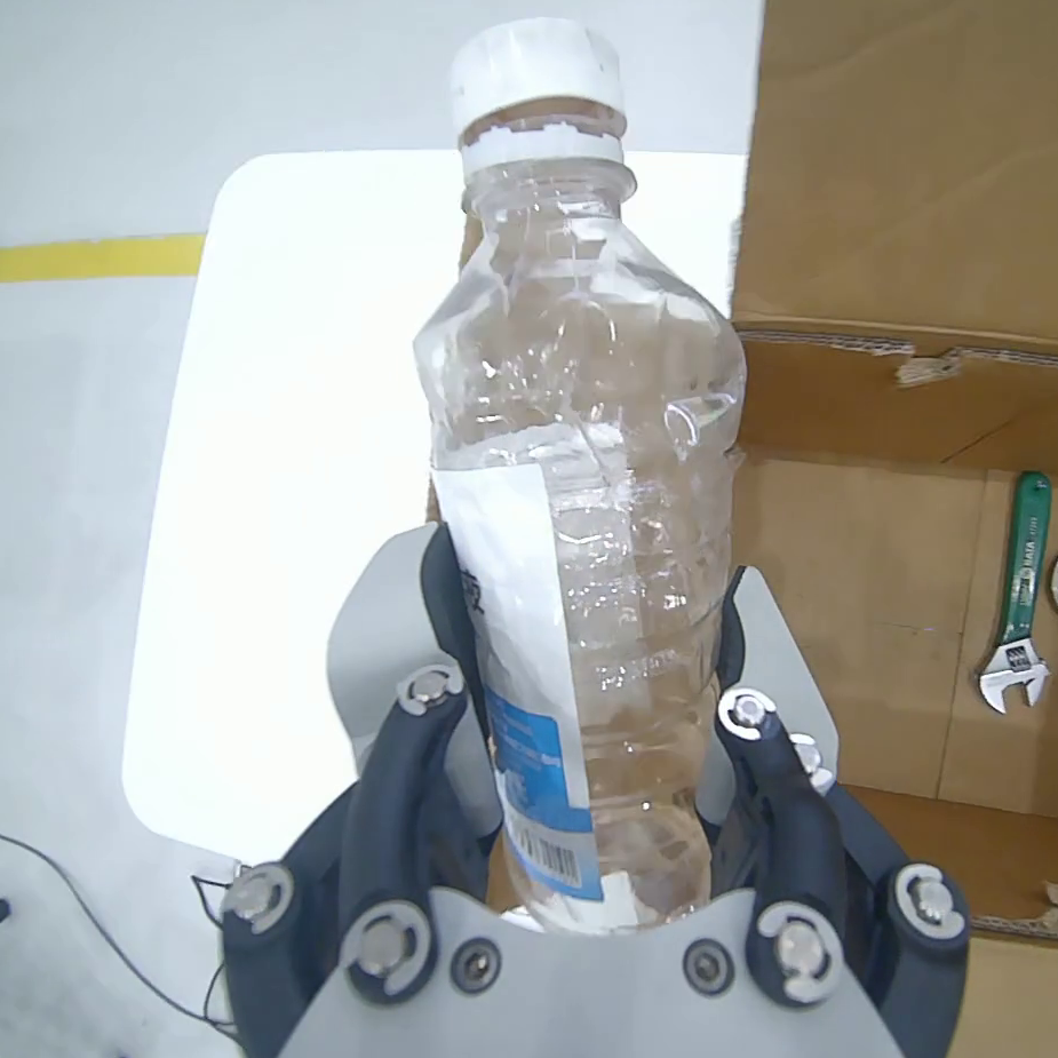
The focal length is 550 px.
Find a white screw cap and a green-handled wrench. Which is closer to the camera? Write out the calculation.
White screw cap: pixel (508, 65), depth ≈ 8.8 cm
Green-handled wrench: pixel (1016, 661), depth ≈ 34.5 cm
Compare the depths: 8.8 < 34.5
Closer: white screw cap
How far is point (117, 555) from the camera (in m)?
1.13
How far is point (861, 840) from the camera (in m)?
0.08
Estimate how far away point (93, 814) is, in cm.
112.1
